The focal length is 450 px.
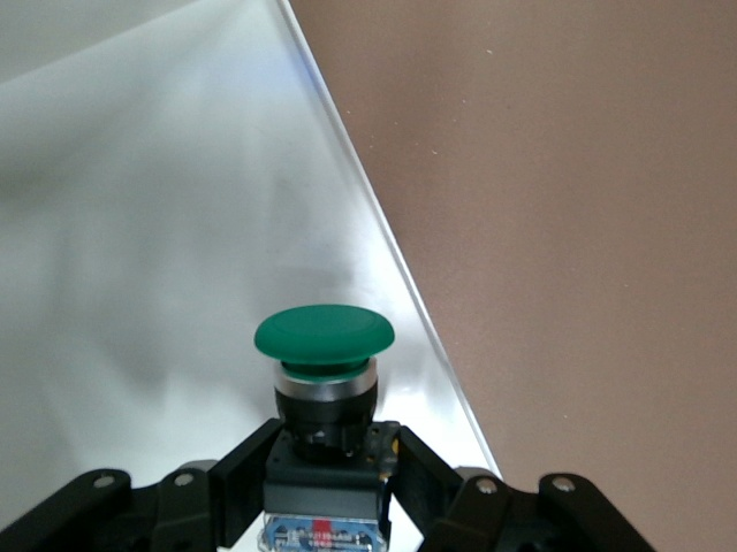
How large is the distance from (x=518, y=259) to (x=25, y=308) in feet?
0.83

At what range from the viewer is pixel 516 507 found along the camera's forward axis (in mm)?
103

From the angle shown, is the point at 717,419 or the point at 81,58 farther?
the point at 717,419

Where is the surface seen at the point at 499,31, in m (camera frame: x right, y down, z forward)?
(0.068, -0.132, 0.236)

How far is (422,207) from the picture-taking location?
239mm

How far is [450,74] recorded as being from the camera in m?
0.23

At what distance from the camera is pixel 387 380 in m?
0.23

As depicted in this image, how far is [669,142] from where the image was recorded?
24.7cm

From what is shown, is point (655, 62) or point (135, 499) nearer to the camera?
point (135, 499)

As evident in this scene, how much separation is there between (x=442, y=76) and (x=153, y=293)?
18.6cm

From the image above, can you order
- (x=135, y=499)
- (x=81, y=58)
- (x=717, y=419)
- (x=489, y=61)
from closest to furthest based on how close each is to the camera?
1. (x=135, y=499)
2. (x=81, y=58)
3. (x=489, y=61)
4. (x=717, y=419)

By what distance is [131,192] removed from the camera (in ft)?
0.71

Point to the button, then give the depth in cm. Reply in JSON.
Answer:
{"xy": [324, 346], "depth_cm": 12.8}

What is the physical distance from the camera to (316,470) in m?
0.12

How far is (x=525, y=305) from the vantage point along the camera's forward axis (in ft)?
0.82

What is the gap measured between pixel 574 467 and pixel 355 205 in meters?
0.20

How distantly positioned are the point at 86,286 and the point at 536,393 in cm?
24.5

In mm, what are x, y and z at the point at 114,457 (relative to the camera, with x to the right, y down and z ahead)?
(-130, 91, 224)
